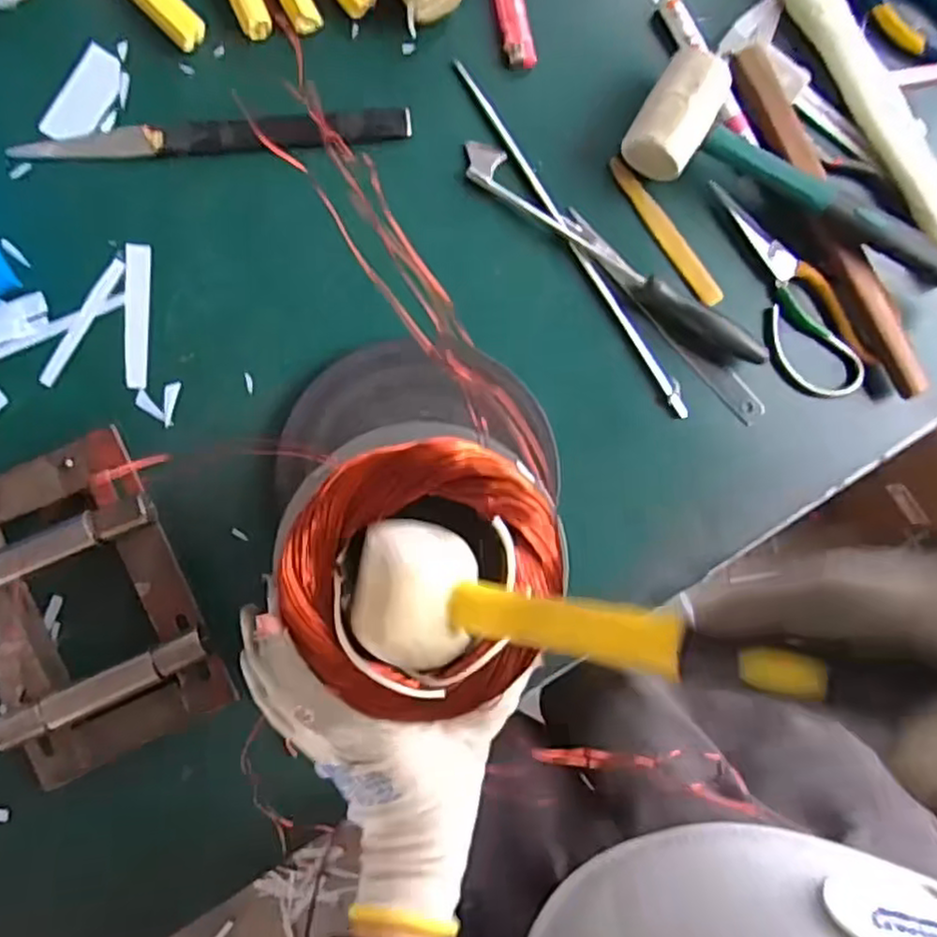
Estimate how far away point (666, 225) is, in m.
0.51
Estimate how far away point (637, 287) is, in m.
0.49
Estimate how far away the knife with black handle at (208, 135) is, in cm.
48.3
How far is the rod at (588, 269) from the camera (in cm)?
50.5
